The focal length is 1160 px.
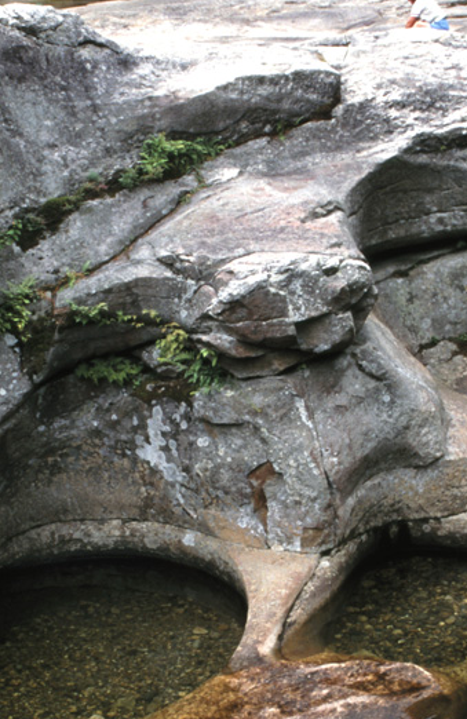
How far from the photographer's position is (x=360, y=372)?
353 inches

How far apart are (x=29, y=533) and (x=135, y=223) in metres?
2.69

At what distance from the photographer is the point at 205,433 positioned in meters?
8.94

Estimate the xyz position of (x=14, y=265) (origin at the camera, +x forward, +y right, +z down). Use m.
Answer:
(9.08, -1.71, -0.73)

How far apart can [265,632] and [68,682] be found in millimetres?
1416

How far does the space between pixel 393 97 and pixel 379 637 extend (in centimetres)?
494

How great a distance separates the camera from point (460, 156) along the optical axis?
10.1 m

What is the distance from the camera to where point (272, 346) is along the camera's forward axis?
8588 mm

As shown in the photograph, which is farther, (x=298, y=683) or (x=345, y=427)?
(x=345, y=427)

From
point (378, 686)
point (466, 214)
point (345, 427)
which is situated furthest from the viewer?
point (466, 214)

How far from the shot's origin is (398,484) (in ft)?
29.6

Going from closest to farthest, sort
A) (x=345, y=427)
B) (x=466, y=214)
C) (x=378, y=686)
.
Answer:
(x=378, y=686) → (x=345, y=427) → (x=466, y=214)

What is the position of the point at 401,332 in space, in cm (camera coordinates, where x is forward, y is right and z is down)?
(1041, 151, -23)

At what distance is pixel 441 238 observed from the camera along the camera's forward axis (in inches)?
419

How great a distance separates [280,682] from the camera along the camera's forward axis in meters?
6.91

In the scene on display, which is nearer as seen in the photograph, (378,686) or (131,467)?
(378,686)

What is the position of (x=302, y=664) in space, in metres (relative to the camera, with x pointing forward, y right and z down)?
(7.09, 0.43, 1.90)

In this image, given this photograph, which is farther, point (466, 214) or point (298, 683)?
point (466, 214)

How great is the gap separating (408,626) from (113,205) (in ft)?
13.7

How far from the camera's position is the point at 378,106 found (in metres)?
10.4

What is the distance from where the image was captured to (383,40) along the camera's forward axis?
11557mm

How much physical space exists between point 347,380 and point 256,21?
22.6ft

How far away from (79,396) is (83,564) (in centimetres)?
140
